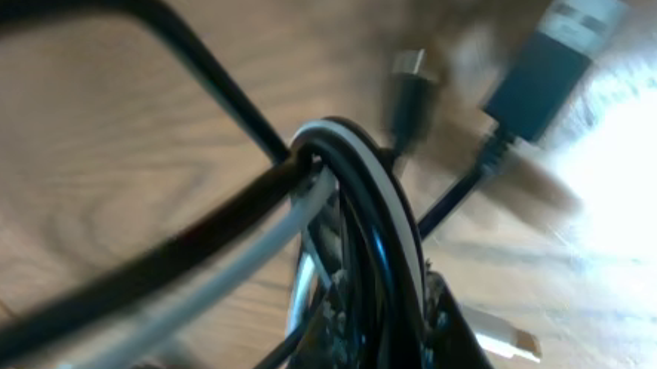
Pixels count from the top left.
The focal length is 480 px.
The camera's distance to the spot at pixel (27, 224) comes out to 45.6 cm.
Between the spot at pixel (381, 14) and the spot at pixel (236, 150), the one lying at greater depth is the spot at pixel (236, 150).
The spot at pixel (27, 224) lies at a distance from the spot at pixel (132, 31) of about 33.3 cm.
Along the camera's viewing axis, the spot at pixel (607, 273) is 13.1 cm out.
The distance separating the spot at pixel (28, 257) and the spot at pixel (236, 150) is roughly 43.1 cm.
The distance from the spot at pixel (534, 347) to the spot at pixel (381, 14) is 12.4 cm.
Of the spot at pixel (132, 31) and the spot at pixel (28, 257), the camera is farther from the spot at pixel (28, 257).
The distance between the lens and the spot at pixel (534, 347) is 16.5 cm.
